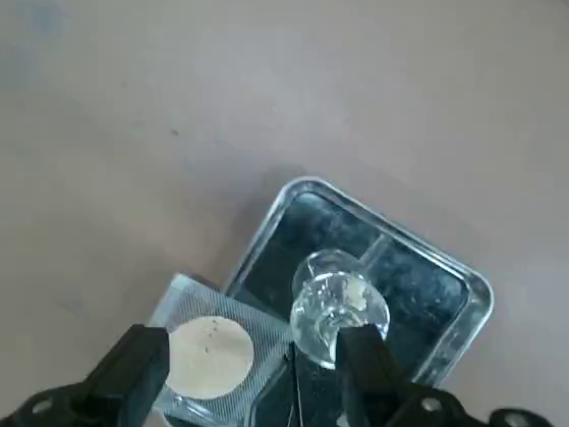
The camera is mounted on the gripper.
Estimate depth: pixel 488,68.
32.7cm

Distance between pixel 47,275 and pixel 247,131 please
23.1cm

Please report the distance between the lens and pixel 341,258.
34.9cm

